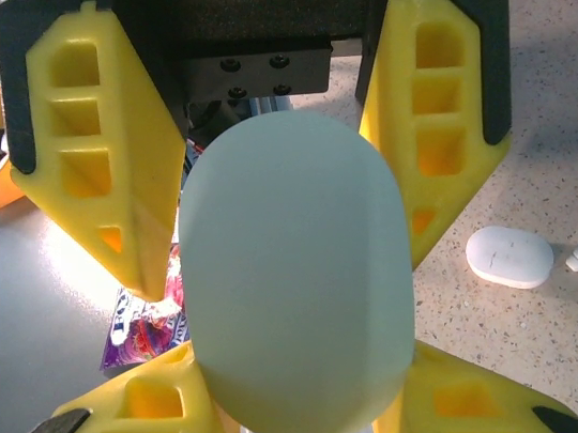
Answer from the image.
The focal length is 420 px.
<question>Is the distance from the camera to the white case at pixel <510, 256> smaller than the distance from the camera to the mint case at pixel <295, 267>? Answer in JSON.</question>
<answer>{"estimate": false}</answer>
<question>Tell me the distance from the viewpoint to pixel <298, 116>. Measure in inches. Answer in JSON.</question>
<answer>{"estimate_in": 2.8}</answer>
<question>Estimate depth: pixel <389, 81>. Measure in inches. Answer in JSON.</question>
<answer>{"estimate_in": 3.5}</answer>
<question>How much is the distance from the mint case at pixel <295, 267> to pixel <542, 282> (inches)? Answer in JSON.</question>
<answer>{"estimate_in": 11.4}</answer>
